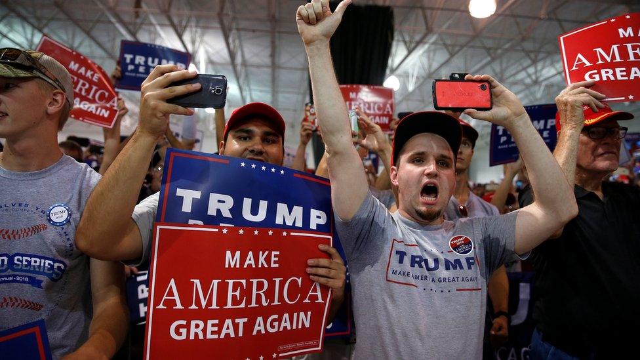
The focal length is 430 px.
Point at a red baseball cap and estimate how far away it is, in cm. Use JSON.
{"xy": [597, 116], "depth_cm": 129.1}
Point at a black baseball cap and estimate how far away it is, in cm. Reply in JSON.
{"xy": [427, 126], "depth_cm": 114.1}
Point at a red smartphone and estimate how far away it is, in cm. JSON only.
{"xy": [461, 95], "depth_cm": 102.0}
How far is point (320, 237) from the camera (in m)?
1.053
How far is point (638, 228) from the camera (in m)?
1.232
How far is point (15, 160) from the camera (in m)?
0.915
